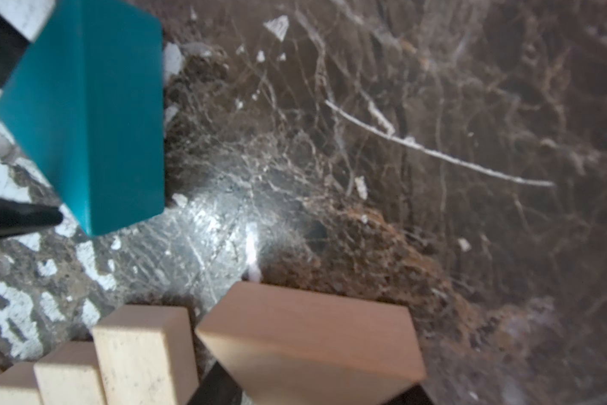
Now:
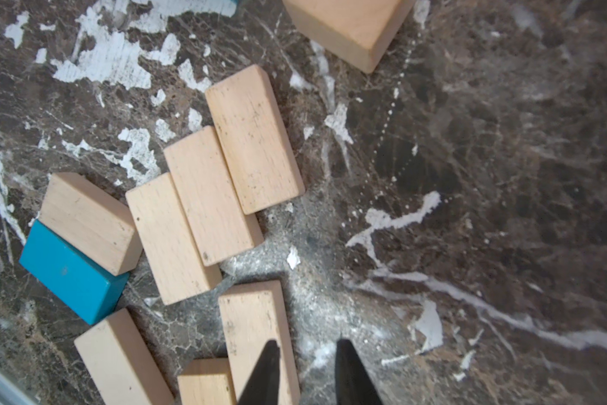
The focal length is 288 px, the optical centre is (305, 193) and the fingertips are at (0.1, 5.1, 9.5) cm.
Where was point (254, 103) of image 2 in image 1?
[152, 375]
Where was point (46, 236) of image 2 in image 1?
out of view
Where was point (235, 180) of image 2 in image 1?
out of view
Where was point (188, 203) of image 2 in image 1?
out of view
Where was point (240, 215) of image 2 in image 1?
out of view
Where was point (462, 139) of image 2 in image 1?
out of view
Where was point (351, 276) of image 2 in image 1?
out of view
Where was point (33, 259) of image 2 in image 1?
out of view
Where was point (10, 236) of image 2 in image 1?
out of view
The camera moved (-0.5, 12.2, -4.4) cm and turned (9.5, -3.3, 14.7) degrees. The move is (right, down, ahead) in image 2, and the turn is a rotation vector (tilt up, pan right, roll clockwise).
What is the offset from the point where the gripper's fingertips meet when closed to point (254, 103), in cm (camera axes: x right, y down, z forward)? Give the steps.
Match in image 1: (152, 375)
Lens distortion: small
With the camera's turn undone = (152, 375) rotated by (-9.5, 3.3, -14.7) degrees = (215, 481)
Shift in y = 481 - 103 = 378 px
Pixels from centre = 481 - 193 = 288 px
Depth = (focal length × move down - pixels from centre × move ahead) / shift = (288 × 12.2 - 288 × (-4.4)) / 378 = (3513.6 - (-1267.2)) / 378 = 4780.8 / 378 = 12.6 cm
Right of the camera ≈ -2.3 cm
Down from the camera ≈ -3.7 cm
Offset = (right, down, depth) - fingertips = (-2.3, -3.7, 12.6) - (0.1, 5.1, 9.5) = (-2.4, -8.8, 3.1) cm
Between the fingers? no
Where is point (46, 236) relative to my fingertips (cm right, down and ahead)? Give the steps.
Match in image 1: out of view, so can't triangulate
Depth ≈ 16.5 cm
Right of the camera ≈ -14.9 cm
Down from the camera ≈ 2.3 cm
Offset = (right, down, depth) - fingertips = (-14.9, 2.3, 16.5) - (0.1, 5.1, 9.5) = (-15.0, -2.8, 7.0) cm
Between the fingers? no
